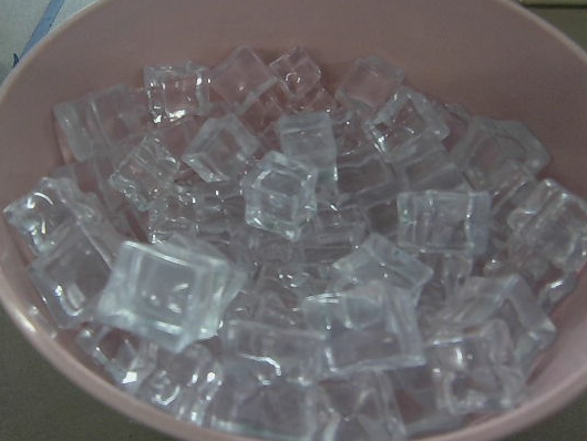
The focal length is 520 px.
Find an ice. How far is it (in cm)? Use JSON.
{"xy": [280, 184], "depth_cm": 19.2}
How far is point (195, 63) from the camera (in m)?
0.24
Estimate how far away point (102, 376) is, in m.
0.13
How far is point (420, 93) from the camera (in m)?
0.22
